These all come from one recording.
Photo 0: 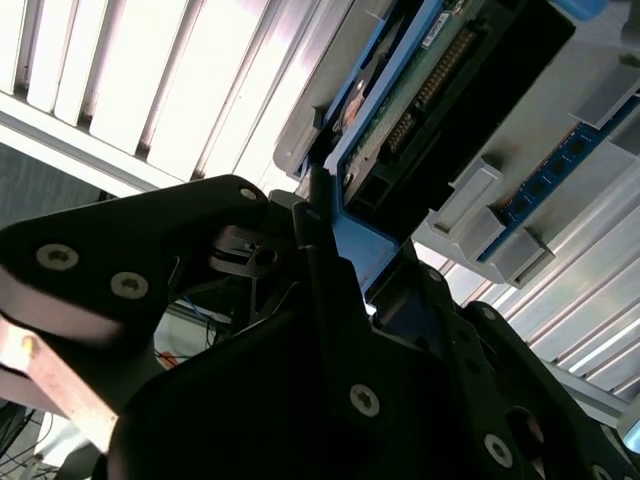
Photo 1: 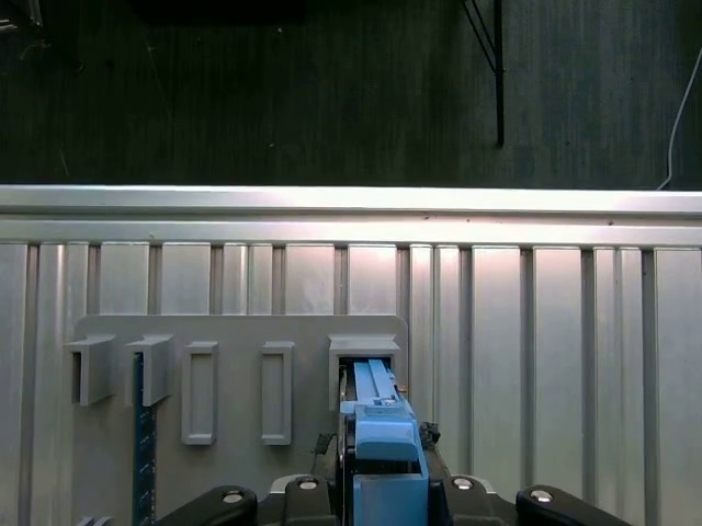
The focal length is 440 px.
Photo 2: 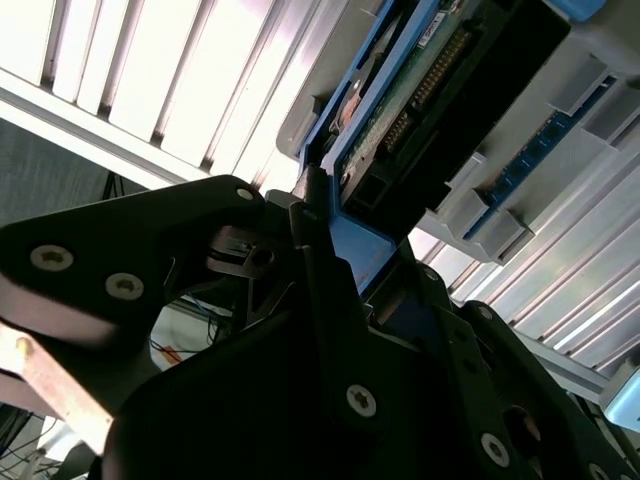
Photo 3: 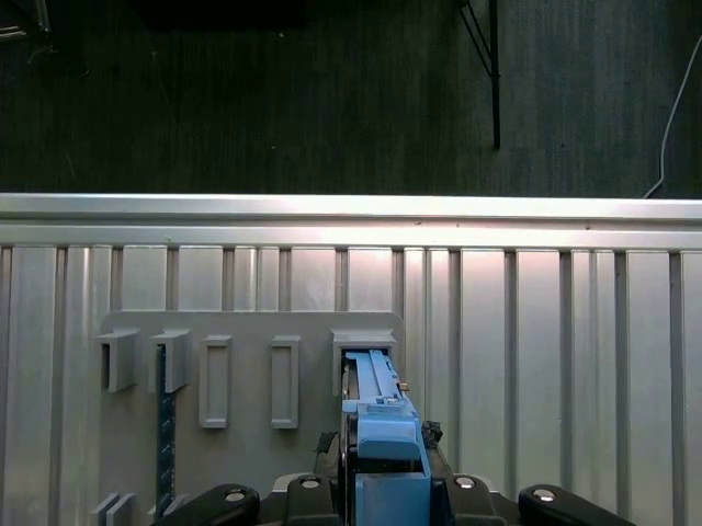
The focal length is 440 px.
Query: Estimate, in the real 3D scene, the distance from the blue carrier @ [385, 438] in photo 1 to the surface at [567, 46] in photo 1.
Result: Around 1.319 meters
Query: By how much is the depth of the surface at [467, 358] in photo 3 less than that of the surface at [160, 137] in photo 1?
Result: 0.791 meters
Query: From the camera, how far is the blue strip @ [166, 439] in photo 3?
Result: Around 0.278 meters
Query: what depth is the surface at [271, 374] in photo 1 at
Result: Around 0.259 meters
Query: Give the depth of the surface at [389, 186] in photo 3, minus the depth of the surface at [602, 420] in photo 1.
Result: 0.850 meters
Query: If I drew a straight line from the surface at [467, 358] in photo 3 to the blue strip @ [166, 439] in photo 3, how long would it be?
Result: Around 0.209 meters
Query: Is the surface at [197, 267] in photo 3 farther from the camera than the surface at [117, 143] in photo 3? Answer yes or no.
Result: No
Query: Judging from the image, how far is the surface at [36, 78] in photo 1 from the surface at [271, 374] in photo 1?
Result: Around 1.266 meters
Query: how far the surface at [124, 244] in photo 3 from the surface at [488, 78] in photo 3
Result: Around 1.105 meters
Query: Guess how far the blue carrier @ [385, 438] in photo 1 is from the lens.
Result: Around 0.121 meters
